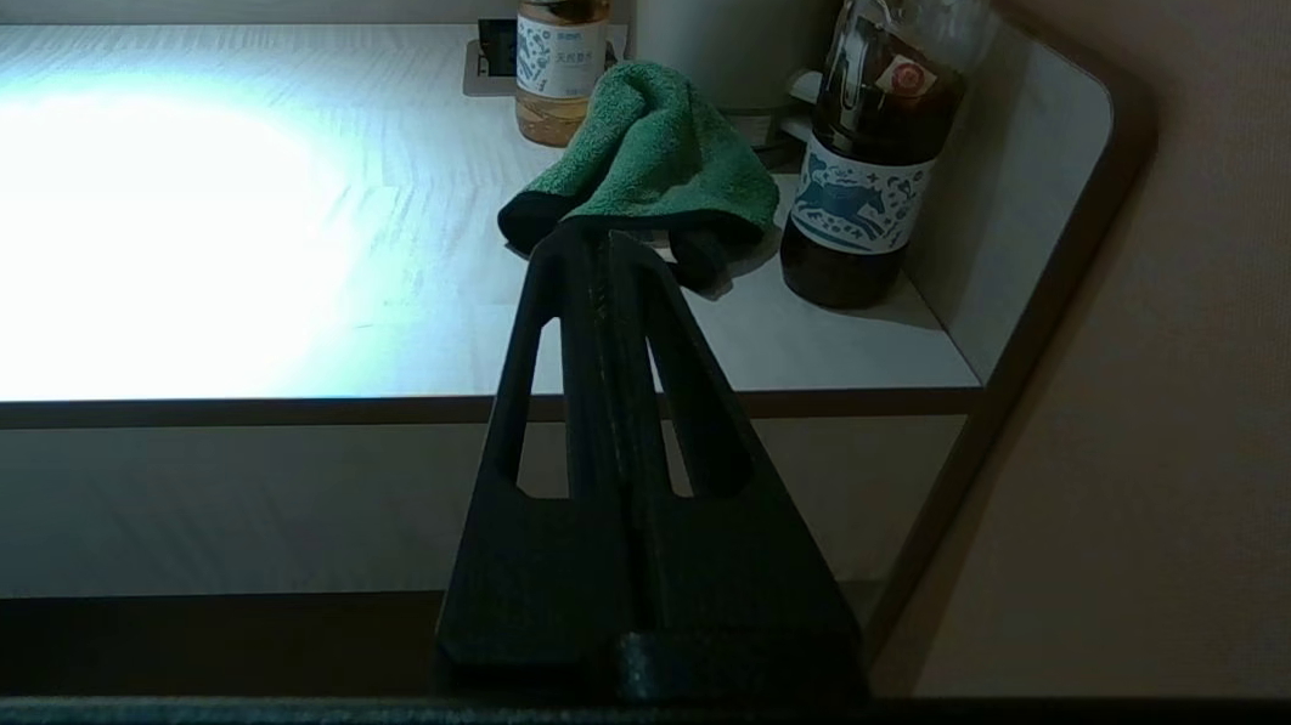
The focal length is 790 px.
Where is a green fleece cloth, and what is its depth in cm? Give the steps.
Pixel: (658, 170)
Endpoints: (571, 141), (728, 260)
Apparent size = √((728 - 571)² + (260 - 141)²) = 197 px
Actual size ≈ 11.1 cm
Depth = focal length × actual size / apparent size = 790 × 11.1 / 197 = 44.5 cm
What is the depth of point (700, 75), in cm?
51.5
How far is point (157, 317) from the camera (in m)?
0.417
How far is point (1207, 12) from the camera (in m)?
0.285
